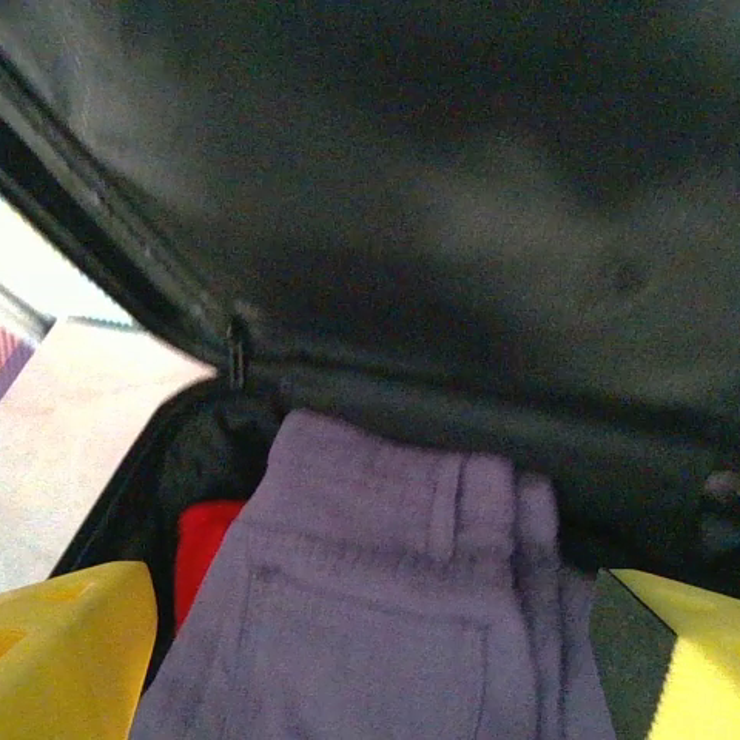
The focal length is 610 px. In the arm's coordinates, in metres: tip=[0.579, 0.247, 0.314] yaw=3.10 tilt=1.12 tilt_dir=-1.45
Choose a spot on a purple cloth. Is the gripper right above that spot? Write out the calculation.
Purple cloth: at (383, 586)
Spot straight below the gripper: (536, 730)
Offset right in the picture ≈ -0.063 m
Offset up in the picture ≈ 0.064 m
Picture right, in the arm's axes = (cos(yaw), sin(yaw)) = (cos(3.10), sin(3.10)) = (-0.999, 0.042)
Picture up, in the arm's axes = (-sin(yaw), cos(yaw)) = (-0.042, -0.999)
Move = offset right · picture right + offset up · picture up = -0.063 · (-0.999, 0.042) + 0.064 · (-0.042, -0.999) = (0.060, -0.067) m
New position = tip + move = (0.579, 0.247) + (0.060, -0.067) = (0.639, 0.180) m
Length of the move = √(0.060² + (-0.067)²) = 0.090 m
Lined up (within 0.02 m)? 0.090 ≥ 0.02, so no
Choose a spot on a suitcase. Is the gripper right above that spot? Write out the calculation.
Suitcase: at (548, 235)
Spot straight below the gripper: (536, 730)
Offset right in the picture ≈ 0.042 m
Offset up in the picture ≈ 0.122 m
Picture right, in the arm's axes = (cos(yaw), sin(yaw)) = (cos(3.10), sin(3.10)) = (-0.999, 0.042)
Picture up, in the arm's axes = (-sin(yaw), cos(yaw)) = (-0.042, -0.999)
Move = offset right · picture right + offset up · picture up = 0.042 · (-0.999, 0.042) + 0.122 · (-0.042, -0.999) = (-0.047, -0.120) m
New position = tip + move = (0.579, 0.247) + (-0.047, -0.120) = (0.532, 0.127) m
Length of the move = √((-0.047)² + (-0.120)²) = 0.129 m
Lined up (within 0.02 m)? 0.129 ≥ 0.02, so no
